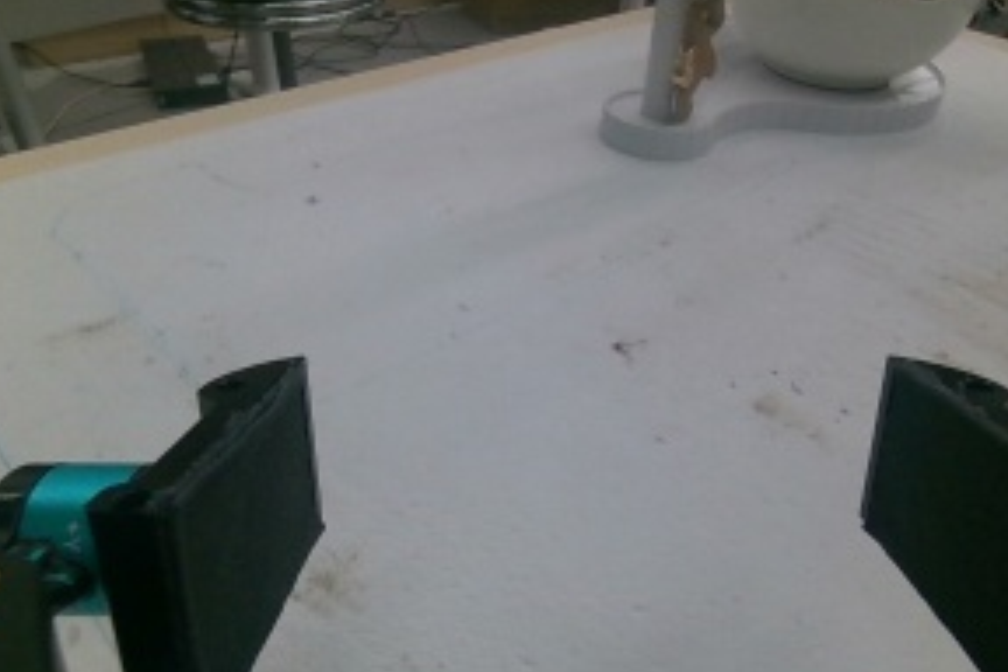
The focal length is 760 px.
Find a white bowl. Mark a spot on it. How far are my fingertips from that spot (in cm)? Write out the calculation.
Where the fingertips would meet: at (590, 446), depth ≈ 11.4 cm
White bowl: at (841, 33), depth ≈ 38.8 cm
Forward = object depth − fingertip depth = 38.8 − 11.4 = 27.4 cm
Right of the fingertips ≈ 15.3 cm
Down from the fingertips ≈ -19.4 cm
Total distance = √(forward² + right² + down²) = √(27.4² + 15.3² + (-19.4)²) = 36.9 cm
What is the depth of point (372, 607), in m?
0.18
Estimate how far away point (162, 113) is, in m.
1.89
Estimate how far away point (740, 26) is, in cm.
43.0
